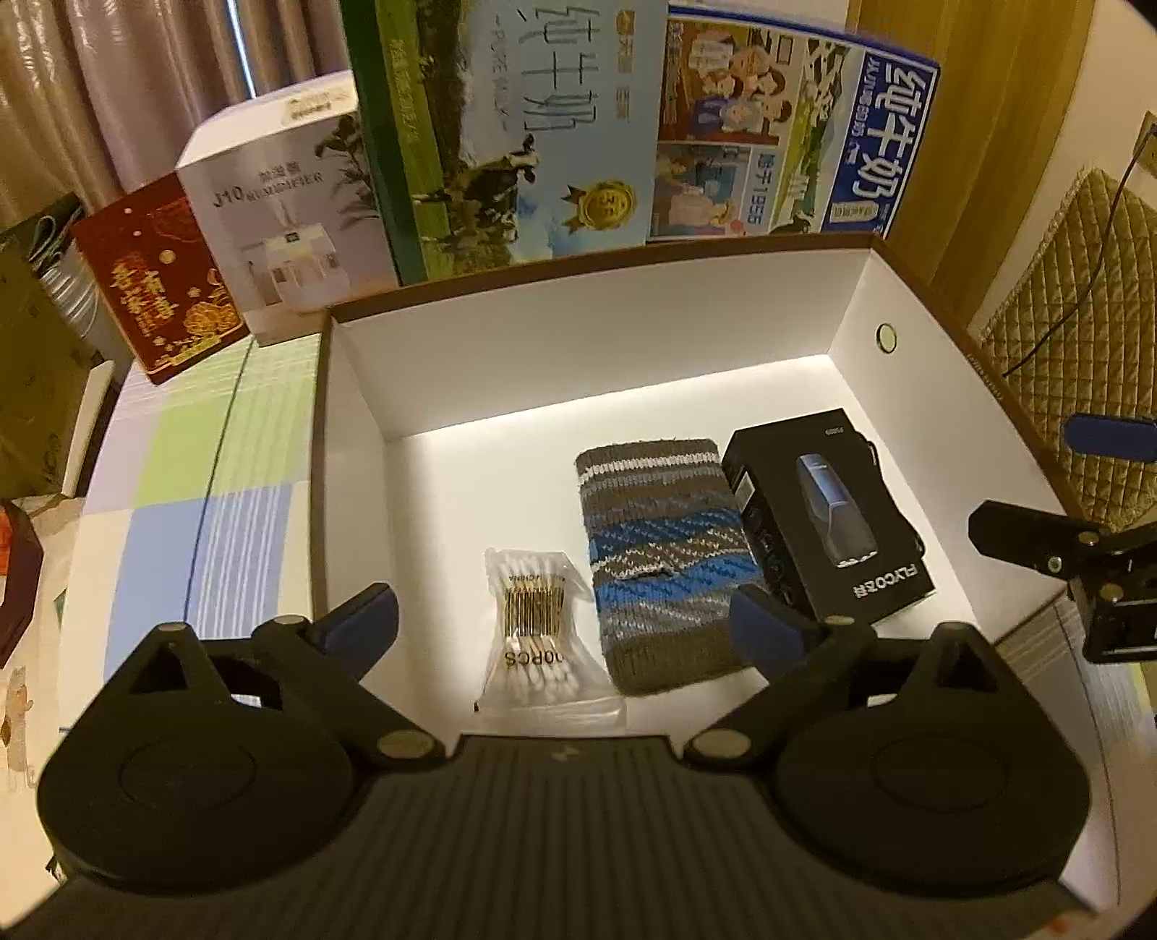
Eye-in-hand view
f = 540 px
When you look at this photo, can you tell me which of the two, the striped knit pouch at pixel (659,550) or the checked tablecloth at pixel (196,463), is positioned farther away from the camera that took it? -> The checked tablecloth is the farther one.
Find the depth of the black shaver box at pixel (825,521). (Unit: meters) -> Close to 0.255 meters.
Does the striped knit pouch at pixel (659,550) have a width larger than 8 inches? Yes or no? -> no
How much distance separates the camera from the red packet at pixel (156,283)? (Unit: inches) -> That's 12.4 inches.
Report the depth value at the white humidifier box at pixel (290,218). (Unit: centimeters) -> The depth is 31.2 centimeters.
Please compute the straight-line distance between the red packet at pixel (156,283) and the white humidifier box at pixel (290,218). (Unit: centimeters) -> Somewhere around 13.1 centimeters.
